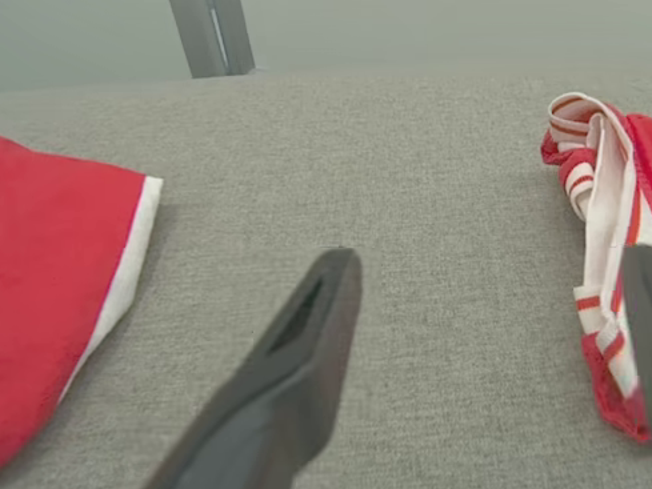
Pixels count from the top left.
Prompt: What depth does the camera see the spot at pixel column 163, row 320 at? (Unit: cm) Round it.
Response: 26

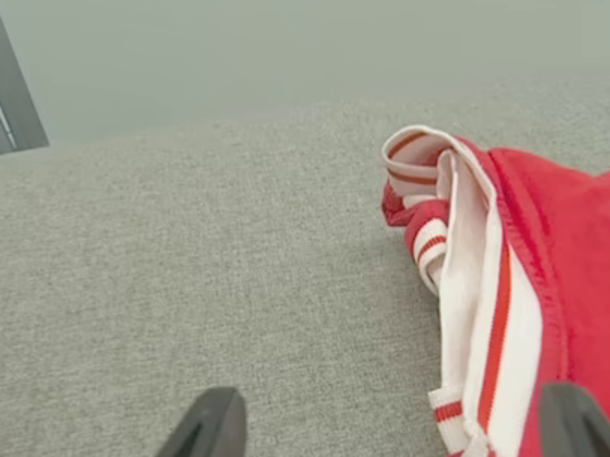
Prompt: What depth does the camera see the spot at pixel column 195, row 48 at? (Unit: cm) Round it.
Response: 72

